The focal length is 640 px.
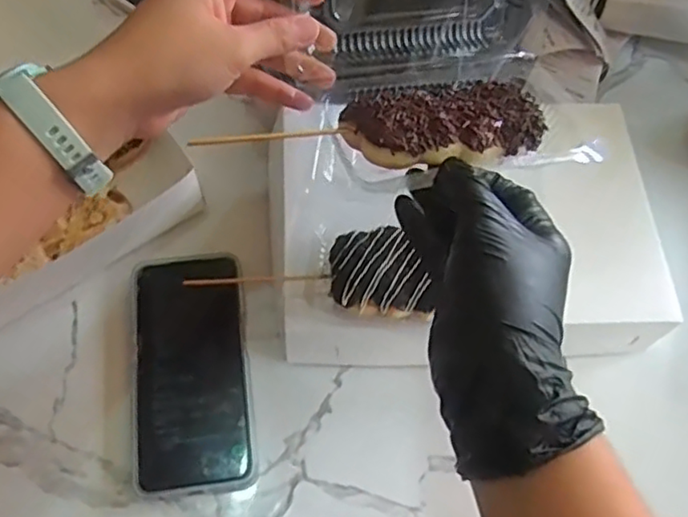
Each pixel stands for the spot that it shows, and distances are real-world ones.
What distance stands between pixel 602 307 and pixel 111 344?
0.349 meters

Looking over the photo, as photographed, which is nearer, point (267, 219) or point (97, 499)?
point (97, 499)

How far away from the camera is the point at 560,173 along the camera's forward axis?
46.0 centimetres

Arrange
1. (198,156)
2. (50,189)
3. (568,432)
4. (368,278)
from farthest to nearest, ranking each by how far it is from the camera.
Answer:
(198,156), (368,278), (50,189), (568,432)

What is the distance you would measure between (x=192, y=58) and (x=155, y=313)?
0.719ft

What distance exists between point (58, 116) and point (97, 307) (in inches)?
8.92

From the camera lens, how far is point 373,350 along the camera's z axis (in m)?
0.462

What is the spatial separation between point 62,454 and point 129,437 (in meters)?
0.044

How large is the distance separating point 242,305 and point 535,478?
0.282 meters

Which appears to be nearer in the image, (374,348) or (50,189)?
(50,189)

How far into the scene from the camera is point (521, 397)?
0.775 feet

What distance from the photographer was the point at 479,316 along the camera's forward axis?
0.258 meters

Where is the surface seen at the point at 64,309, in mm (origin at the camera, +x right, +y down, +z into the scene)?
(-206, 37, 469)

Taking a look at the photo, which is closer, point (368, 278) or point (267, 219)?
point (368, 278)

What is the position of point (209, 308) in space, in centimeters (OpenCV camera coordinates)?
(-9.6, 3.6, 45.8)

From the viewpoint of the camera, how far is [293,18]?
1.127ft

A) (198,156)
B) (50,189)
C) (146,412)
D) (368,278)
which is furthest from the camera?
(198,156)

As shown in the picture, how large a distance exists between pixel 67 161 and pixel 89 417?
8.73 inches

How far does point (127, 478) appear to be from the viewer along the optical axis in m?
0.419

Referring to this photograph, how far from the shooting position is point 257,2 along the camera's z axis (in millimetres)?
354

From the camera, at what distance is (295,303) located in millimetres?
415

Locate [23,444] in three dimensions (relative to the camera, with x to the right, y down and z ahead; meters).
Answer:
(-0.216, 0.125, 0.429)

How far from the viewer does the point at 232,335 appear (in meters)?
0.454
